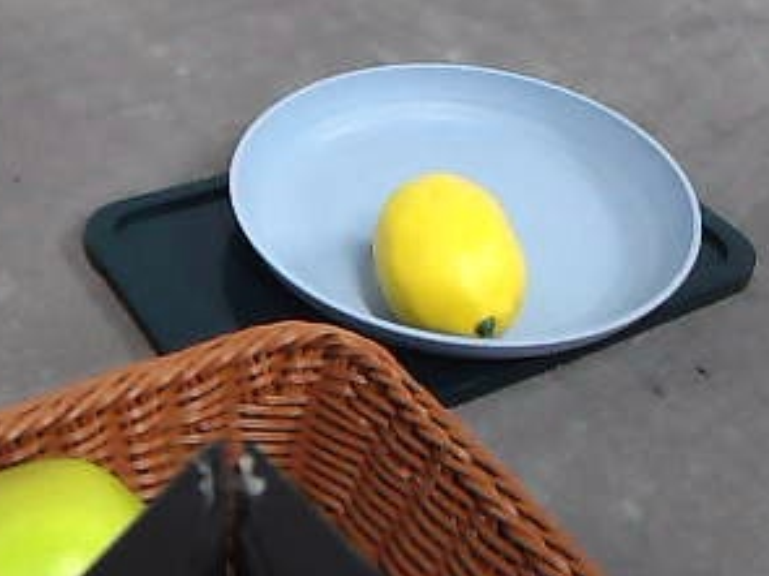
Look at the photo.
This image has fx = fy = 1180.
The camera is staying still. Which way should the plate seen at x=603, y=207 move so it's centred from side to side in the photo?
left
To place the lemon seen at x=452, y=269 at the brown wicker basket seen at x=423, y=499, would a person move it down or up in the picture?
down
Quick one: is the plate seen at x=603, y=207 farther from the lens than the brown wicker basket seen at x=423, y=499, or closer?
farther
If someone dragged the lemon to the green apple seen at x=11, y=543, would that drag bring the object closer to the camera or farther from it?
closer
Taking the plate seen at x=603, y=207 as the fixed target, in which direction, right or left, must the green apple travel within the frame?
right
Robot gripper fingers open to 0.08 m: is the lemon narrow enough to fit between them? (Y/N)
Y
To bring the lemon to the plate seen at x=603, y=207, is the motion to the right or to the left in the image?
right
